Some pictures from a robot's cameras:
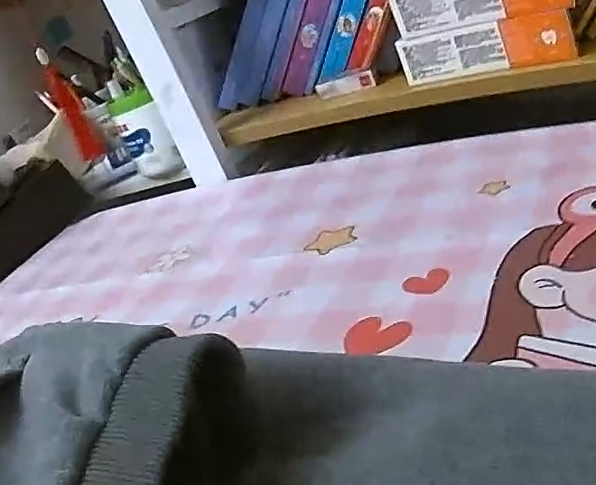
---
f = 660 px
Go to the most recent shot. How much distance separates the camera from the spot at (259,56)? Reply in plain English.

The range from the camera to the spot at (259,56) is 0.666 m.

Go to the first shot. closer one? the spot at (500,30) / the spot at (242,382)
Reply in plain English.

Looking at the spot at (500,30) and the spot at (242,382), the camera sits closer to the spot at (242,382).

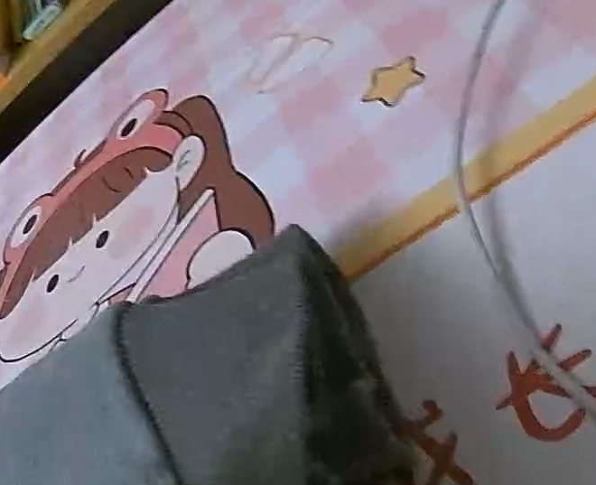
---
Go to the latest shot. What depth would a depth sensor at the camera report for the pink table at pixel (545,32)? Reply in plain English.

The distance between the lens and the pink table at pixel (545,32) is 0.216 m.

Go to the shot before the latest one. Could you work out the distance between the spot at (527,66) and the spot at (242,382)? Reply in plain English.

The distance from the spot at (527,66) to the spot at (242,382) is 0.397 m.

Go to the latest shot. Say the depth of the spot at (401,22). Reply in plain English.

Seen from the camera, the spot at (401,22) lies at a depth of 0.271 m.

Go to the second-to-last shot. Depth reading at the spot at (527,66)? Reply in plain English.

The distance from the camera to the spot at (527,66) comes out to 0.507 m.

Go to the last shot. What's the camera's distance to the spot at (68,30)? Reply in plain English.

The distance from the camera to the spot at (68,30) comes out to 0.485 m.

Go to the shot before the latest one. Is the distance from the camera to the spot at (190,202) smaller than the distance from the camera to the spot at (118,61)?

yes

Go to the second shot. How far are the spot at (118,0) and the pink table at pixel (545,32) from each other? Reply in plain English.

The estimated distance from the pink table at pixel (545,32) to the spot at (118,0) is 0.383 m.

